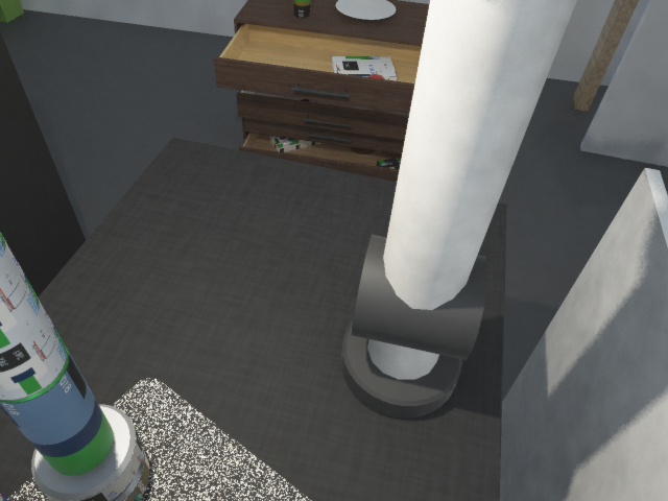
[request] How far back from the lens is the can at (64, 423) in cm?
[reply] 37.6 cm.
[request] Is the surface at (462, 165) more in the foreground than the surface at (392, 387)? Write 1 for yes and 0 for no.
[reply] 1
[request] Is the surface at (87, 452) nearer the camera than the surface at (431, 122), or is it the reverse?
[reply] The surface at (431, 122).
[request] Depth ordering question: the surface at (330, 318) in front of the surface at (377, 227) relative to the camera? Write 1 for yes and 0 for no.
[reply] 1
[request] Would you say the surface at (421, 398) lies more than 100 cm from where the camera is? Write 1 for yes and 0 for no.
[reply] 0
